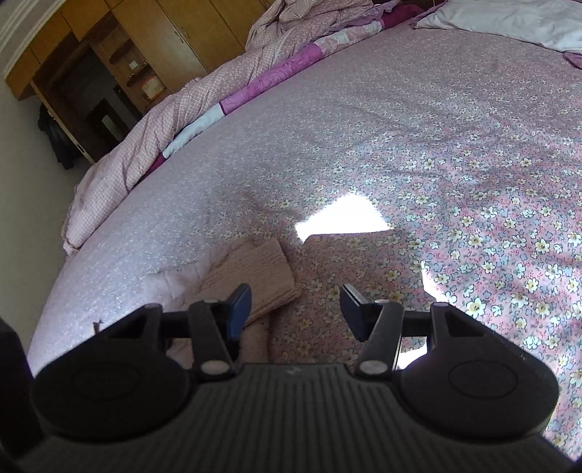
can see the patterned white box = nope
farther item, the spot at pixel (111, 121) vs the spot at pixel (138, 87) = the spot at pixel (111, 121)
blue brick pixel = not in view
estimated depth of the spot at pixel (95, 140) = 2.37 metres
